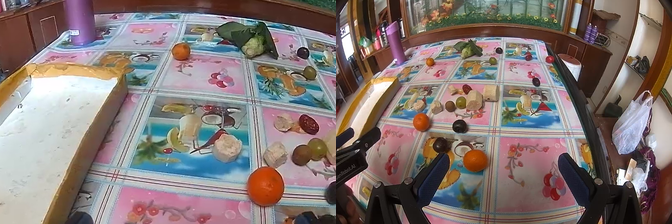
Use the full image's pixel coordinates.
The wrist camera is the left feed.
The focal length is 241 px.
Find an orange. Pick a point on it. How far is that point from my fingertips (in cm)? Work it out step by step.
Where the fingertips would meet: pixel (192, 206), depth ~ 13.1 cm
Orange: pixel (265, 186), depth ~ 19.7 cm
Ahead = object depth - fingertip depth = 19.7 - 13.1 = 6.6 cm
Right of the fingertips ~ 6.2 cm
Down from the fingertips ~ 0.2 cm
Straight-line distance = sqrt(ahead**2 + right**2 + down**2) = sqrt(6.6**2 + 6.2**2 + 0.2**2) = 9.1 cm
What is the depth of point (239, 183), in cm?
23.0
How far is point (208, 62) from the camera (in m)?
0.404
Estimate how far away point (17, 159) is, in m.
0.231
